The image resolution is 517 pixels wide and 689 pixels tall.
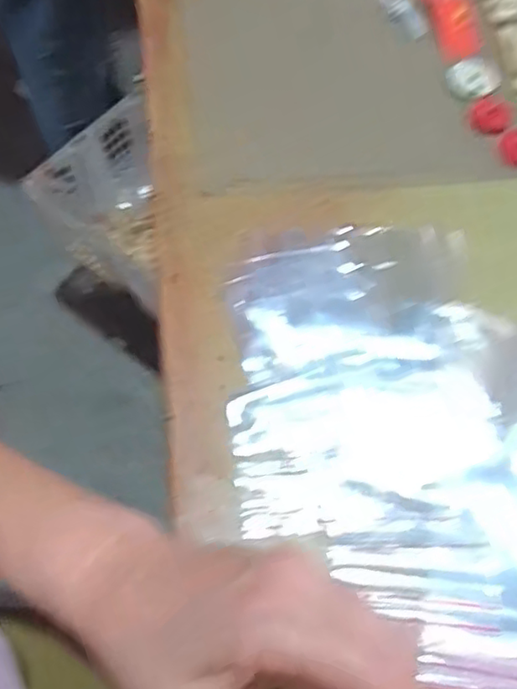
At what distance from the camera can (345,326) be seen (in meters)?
0.386

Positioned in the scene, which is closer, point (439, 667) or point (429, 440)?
point (439, 667)

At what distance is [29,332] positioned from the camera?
54.74 inches

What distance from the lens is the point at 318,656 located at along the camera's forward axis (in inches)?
7.97

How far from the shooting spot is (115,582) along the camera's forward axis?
0.802 ft

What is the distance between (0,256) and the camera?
4.690 ft

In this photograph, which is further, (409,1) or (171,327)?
(409,1)

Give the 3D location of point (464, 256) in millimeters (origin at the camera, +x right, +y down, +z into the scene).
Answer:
(133, -55, 415)

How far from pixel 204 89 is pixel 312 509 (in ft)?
1.046

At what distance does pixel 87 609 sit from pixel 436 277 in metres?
0.277

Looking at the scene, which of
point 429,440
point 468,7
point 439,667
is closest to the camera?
point 439,667

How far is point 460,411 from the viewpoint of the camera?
357 millimetres

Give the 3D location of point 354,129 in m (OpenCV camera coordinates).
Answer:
(0.069, -0.151, 0.468)

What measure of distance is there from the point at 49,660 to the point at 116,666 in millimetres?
287

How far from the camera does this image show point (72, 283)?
139.1 cm

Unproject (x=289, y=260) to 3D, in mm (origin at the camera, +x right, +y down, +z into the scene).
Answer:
(20, -52, 414)

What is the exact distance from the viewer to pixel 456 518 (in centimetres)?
33.0

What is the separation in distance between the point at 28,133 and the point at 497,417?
1.666 meters

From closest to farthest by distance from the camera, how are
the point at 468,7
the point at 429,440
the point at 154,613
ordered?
the point at 154,613, the point at 429,440, the point at 468,7

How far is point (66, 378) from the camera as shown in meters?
1.344

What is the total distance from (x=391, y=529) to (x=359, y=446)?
4.8 cm

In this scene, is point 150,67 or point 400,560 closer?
point 400,560

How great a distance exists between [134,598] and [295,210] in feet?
0.916
